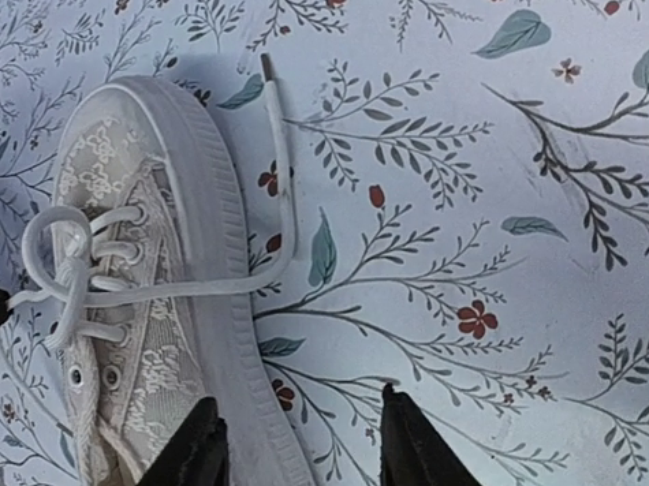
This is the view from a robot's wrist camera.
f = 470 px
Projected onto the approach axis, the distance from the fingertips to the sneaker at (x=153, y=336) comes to 49 mm.
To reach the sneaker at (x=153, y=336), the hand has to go left.
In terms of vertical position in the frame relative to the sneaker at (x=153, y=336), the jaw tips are further down.
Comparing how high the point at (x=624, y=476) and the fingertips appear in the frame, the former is lower.
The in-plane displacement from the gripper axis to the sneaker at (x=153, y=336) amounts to 50 mm left and 25 mm down.
